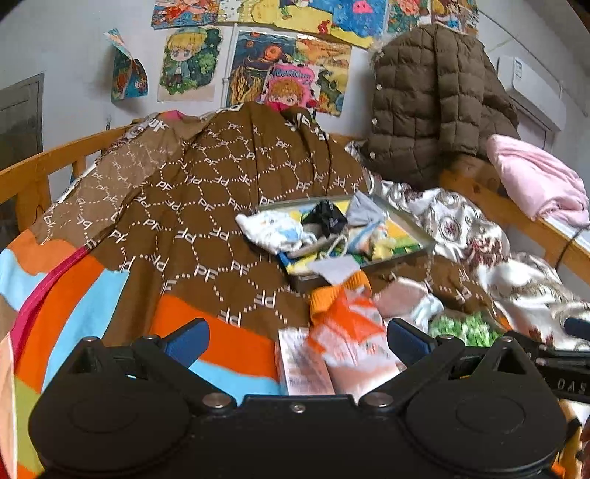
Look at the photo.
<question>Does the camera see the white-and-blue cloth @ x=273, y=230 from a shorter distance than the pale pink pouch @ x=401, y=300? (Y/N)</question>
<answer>N.</answer>
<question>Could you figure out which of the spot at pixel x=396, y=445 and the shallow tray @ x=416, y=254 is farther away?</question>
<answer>The shallow tray @ x=416, y=254.</answer>
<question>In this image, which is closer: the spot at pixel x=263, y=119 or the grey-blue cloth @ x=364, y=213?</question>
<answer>The grey-blue cloth @ x=364, y=213.</answer>
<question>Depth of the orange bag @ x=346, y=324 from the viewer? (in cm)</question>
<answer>26.3 cm.</answer>
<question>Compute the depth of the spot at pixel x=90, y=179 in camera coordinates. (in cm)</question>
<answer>47.1 cm.</answer>
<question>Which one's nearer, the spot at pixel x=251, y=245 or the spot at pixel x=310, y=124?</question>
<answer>The spot at pixel x=251, y=245.</answer>
